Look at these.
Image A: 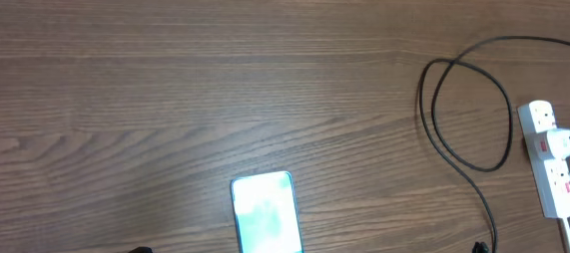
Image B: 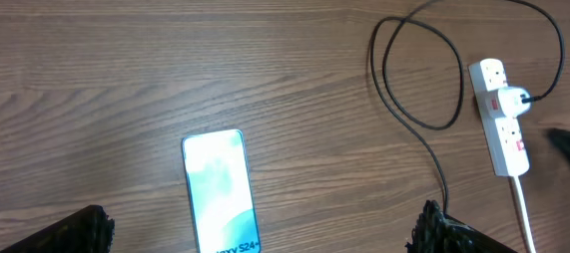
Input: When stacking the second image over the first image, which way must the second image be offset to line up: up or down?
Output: down
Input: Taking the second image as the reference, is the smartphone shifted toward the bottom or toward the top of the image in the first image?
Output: toward the bottom
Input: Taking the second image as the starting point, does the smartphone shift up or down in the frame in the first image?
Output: down
